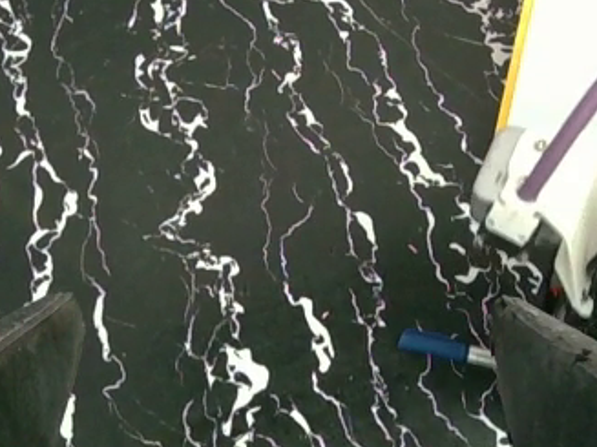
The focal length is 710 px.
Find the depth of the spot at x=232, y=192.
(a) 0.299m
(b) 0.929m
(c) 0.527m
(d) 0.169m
(c)
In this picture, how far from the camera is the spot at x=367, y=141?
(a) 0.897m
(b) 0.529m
(b)
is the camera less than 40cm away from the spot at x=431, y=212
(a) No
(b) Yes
(a)
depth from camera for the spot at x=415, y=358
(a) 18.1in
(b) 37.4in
(a)
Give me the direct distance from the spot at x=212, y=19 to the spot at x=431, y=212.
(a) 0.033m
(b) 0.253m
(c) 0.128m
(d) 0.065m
(b)
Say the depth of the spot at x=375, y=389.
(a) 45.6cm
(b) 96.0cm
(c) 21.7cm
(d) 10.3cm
(a)
